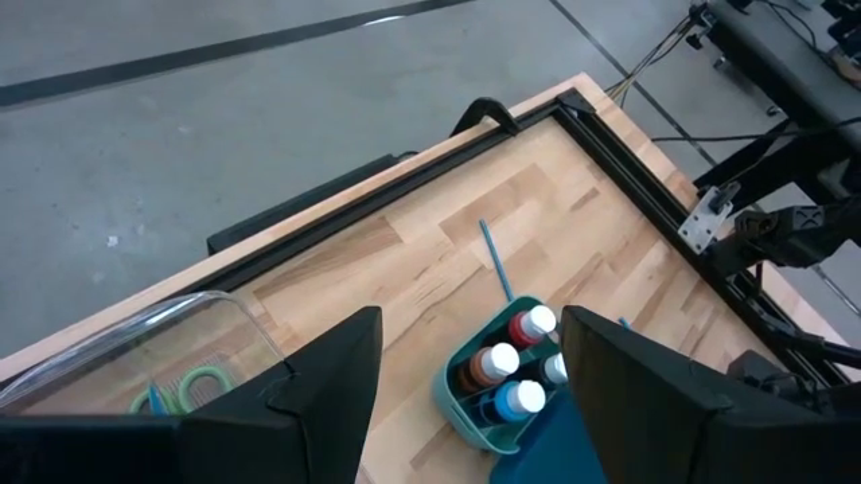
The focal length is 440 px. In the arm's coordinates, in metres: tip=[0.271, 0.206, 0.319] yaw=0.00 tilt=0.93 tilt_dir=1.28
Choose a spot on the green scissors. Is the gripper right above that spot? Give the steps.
Green scissors: pixel (178, 402)
Going straight down, the gripper lands at: (310, 449)
Offset right in the picture ≈ -0.111 m
Offset up in the picture ≈ 0.029 m
Picture right, in the arm's axes = (cos(yaw), sin(yaw)) = (cos(0.00), sin(0.00)) = (1.000, 0.000)
Picture up, in the arm's axes = (-sin(yaw), cos(yaw)) = (0.000, 1.000)
Move = offset right · picture right + offset up · picture up = -0.111 · (1.000, 0.000) + 0.029 · (0.000, 1.000) = (-0.111, 0.029) m
Target = tip + move = (0.271, 0.206) + (-0.111, 0.029) = (0.160, 0.235) m
Distance to move = √((-0.111)² + 0.029²) = 0.115 m
Lined up (within 0.02 m)? 0.115 ≥ 0.02, so no
